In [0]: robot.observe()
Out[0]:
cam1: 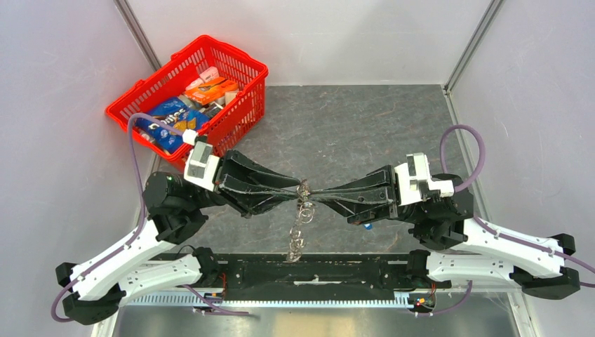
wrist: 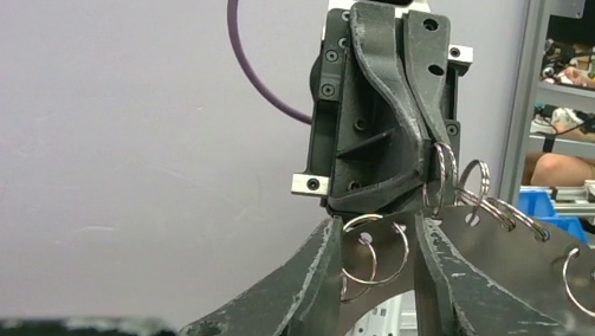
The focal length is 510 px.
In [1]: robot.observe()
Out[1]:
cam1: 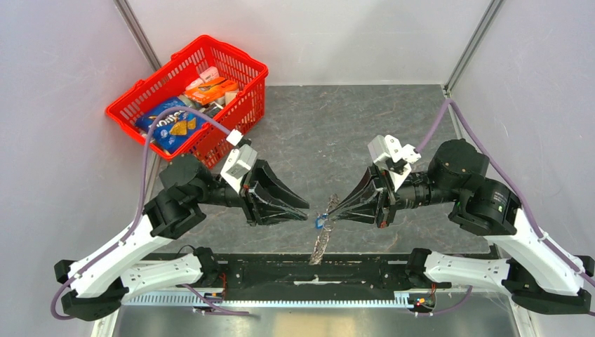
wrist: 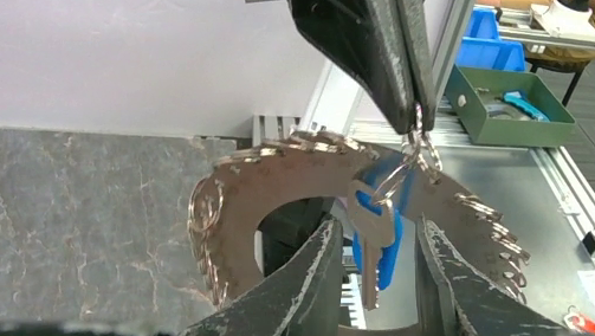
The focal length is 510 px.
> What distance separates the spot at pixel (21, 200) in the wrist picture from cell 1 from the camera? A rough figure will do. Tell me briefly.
That's 71 cm.
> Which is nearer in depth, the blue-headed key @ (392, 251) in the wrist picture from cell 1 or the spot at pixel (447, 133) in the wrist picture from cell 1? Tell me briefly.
Looks like the blue-headed key @ (392, 251) in the wrist picture from cell 1.
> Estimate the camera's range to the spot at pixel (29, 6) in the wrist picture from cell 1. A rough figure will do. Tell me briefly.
Close to 74 cm.
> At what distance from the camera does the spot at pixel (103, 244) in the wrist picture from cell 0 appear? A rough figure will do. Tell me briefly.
About 88 cm from the camera.
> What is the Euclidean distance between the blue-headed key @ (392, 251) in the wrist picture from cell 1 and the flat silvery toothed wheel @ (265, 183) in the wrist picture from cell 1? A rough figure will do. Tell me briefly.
That's roughly 5 cm.
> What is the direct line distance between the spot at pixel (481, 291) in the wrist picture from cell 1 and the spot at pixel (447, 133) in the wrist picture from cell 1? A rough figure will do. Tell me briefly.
Close to 87 cm.
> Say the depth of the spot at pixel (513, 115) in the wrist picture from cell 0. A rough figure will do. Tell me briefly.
Roughly 76 cm.
